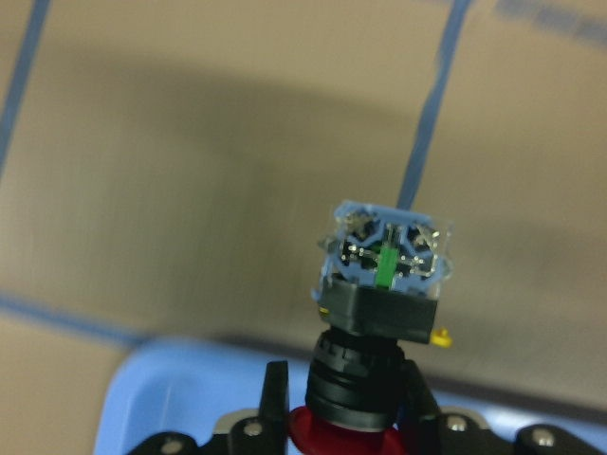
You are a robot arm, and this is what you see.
Can you estimate how far the bluish-white contact block at (384, 260) is from the point at (194, 81)? Give it in cm.
My estimate is 22.4 centimeters.

How far from the camera would you say the bluish-white contact block at (384, 260) is? Give it in cm.
That's 12.9 centimeters.

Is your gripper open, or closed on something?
Closed on a push-button switch

At what distance from the camera does the point at (330, 75) appear? Give it in cm.
I'd say 30.2 centimeters.

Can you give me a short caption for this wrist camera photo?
Gripper holding a red push-button switch above a taped surface

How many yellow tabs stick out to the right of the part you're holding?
One yellow tab sticks out on the right.

Is the point at (147, 268) out past 14 centimeters from the camera?
yes

